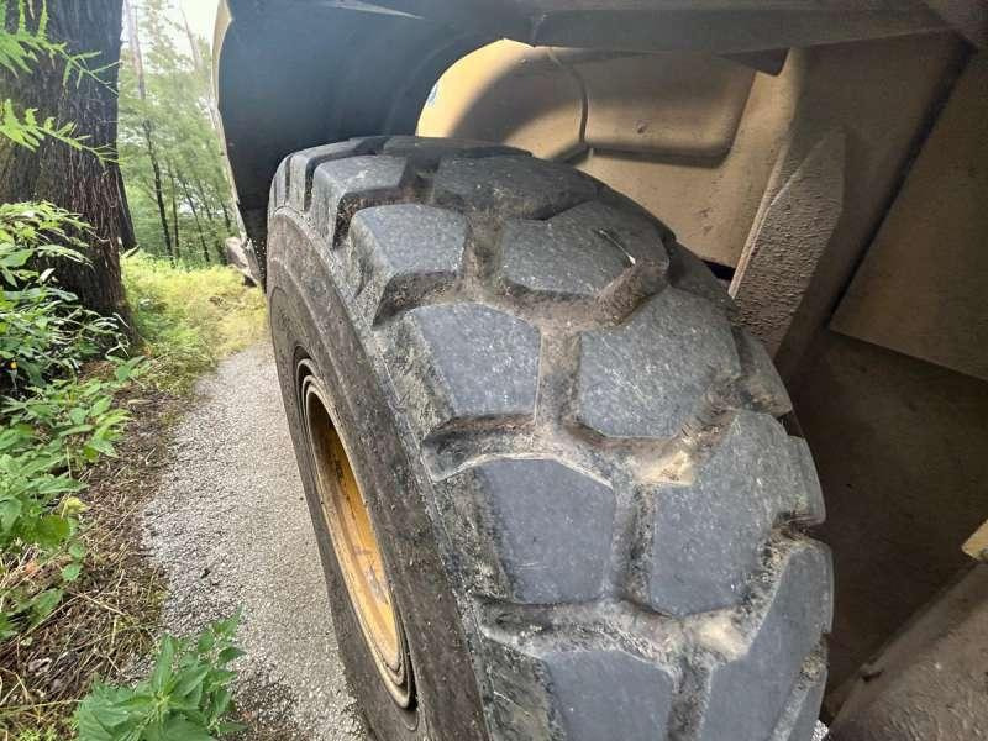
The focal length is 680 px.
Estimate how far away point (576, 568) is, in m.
0.67
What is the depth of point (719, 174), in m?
0.98
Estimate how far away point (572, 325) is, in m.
0.74
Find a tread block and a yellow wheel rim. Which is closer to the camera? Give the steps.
Tread block: at (716, 520), depth ≈ 69.1 cm
Yellow wheel rim: at (356, 545), depth ≈ 116.5 cm
Depths: 69.1 < 116.5
Closer to the camera: tread block
